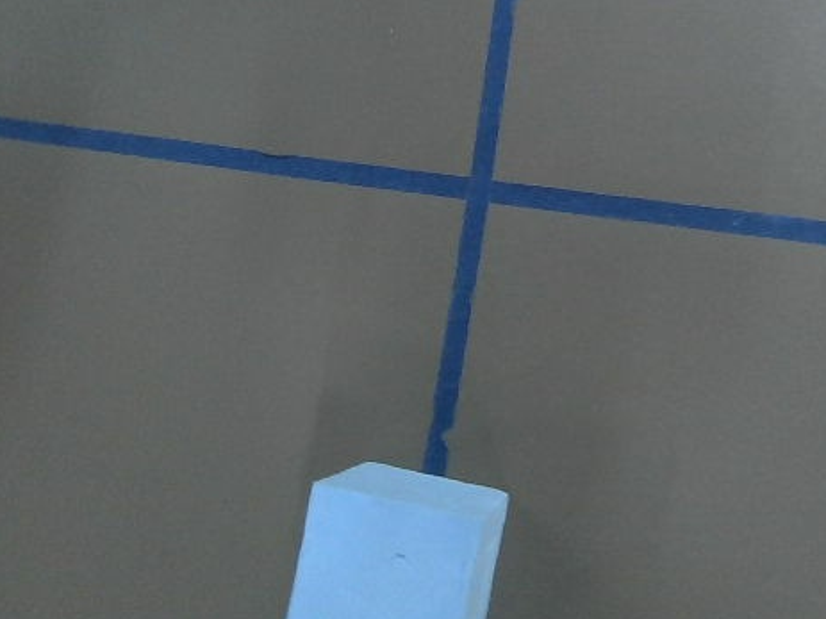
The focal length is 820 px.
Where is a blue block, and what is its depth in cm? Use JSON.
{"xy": [400, 543], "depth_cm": 26.6}
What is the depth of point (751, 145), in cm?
34.4
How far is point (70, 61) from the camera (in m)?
0.391
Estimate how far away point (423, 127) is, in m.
0.363
